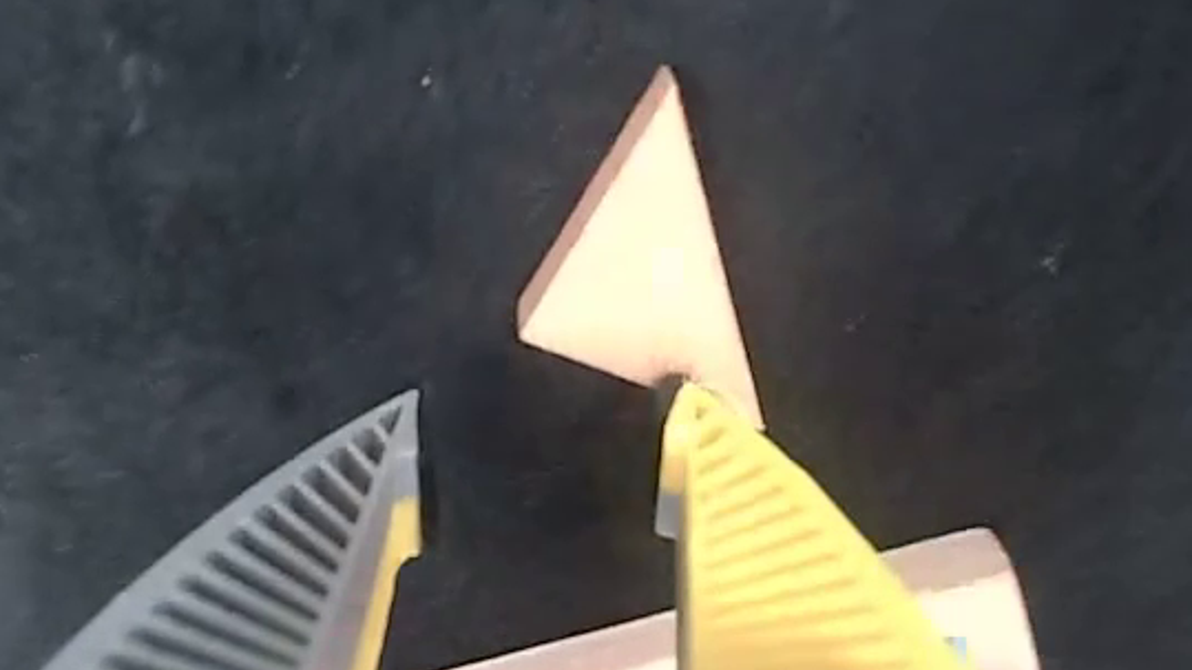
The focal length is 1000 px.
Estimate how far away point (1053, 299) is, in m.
0.122
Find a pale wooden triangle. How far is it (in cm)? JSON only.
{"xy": [642, 262], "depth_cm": 11.9}
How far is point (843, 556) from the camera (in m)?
0.097
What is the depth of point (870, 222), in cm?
11.7
